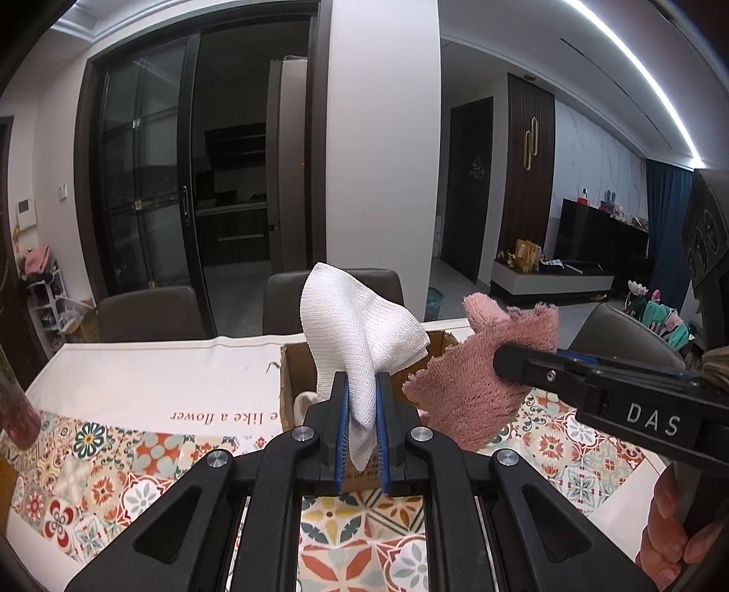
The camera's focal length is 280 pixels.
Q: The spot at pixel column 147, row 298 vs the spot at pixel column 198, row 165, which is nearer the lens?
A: The spot at pixel column 147, row 298
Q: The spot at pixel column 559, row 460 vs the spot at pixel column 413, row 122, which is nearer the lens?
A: The spot at pixel column 559, row 460
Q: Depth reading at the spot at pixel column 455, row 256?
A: 332.5 cm
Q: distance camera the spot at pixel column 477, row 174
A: 263.4 cm
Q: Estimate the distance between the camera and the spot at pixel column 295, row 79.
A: 110.9 cm
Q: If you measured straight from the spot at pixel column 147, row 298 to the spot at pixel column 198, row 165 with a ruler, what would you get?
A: 320.7 cm
